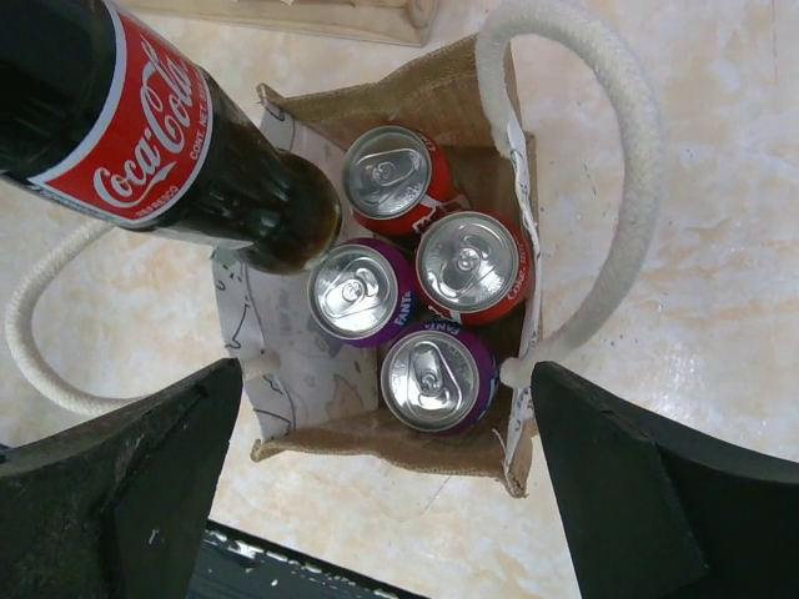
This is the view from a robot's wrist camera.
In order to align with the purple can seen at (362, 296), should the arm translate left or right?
Left
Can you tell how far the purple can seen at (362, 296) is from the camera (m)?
0.276m
